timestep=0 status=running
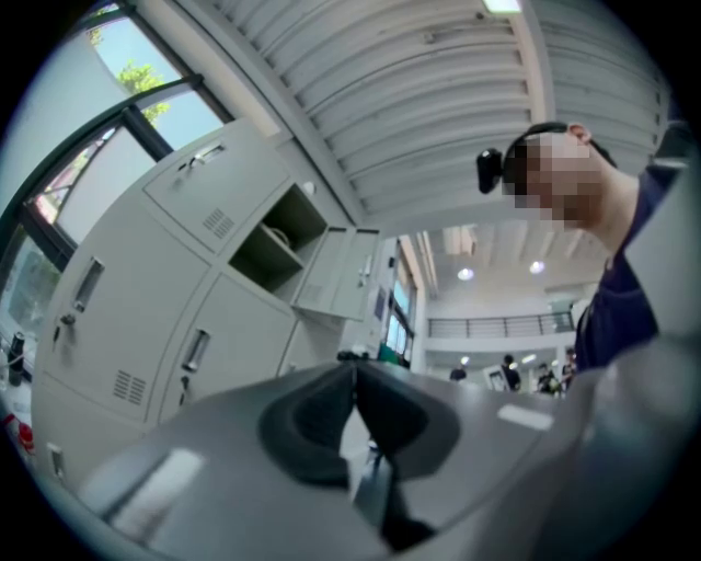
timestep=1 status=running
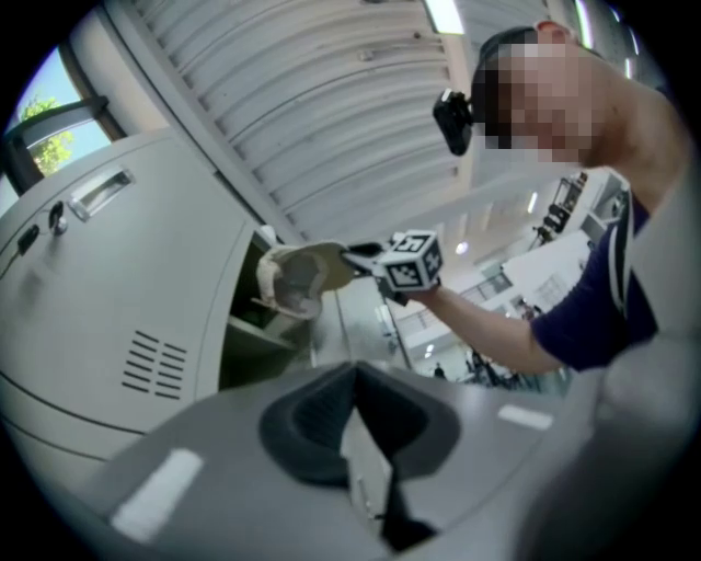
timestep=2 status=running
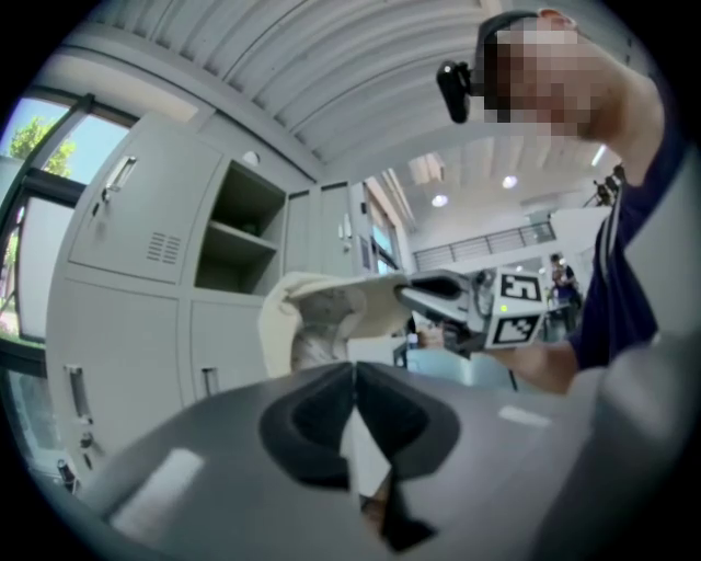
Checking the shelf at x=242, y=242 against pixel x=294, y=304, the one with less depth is pixel x=294, y=304.
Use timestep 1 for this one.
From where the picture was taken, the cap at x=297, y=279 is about 0.4m away.
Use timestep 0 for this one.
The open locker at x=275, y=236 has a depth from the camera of 0.6m.
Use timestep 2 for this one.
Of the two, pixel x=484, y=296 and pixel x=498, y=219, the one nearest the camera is pixel x=484, y=296.
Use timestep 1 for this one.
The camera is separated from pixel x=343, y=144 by 1.1m.
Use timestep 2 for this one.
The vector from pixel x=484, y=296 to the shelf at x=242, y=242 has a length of 0.6m.
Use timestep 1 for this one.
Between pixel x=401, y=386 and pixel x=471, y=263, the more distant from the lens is pixel x=471, y=263.
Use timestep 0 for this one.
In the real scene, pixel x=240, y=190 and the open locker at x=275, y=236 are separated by 0.2m, point to point.
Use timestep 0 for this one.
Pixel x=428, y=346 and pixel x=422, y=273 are 2.8m apart.
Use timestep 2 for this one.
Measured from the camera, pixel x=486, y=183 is 4.0m away.
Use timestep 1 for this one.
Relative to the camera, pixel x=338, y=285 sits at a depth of 0.4m.
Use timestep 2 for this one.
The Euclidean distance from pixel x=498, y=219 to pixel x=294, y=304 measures 7.7m.
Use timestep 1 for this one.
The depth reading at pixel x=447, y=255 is 5.7m.
